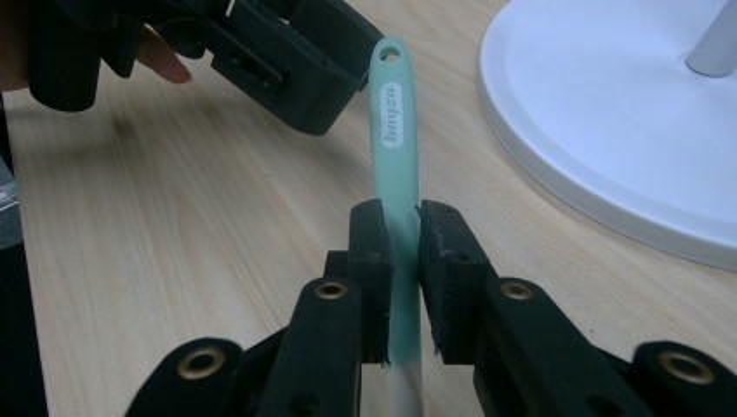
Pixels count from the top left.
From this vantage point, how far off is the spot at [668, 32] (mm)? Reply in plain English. 194 millimetres from the camera.
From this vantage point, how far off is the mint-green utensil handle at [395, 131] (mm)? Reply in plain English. 99 millimetres from the camera.
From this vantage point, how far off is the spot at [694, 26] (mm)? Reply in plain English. 193 millimetres from the camera.
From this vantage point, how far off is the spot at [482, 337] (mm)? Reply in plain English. 71 millimetres from the camera.
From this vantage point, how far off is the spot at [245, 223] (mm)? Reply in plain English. 164 millimetres from the camera.
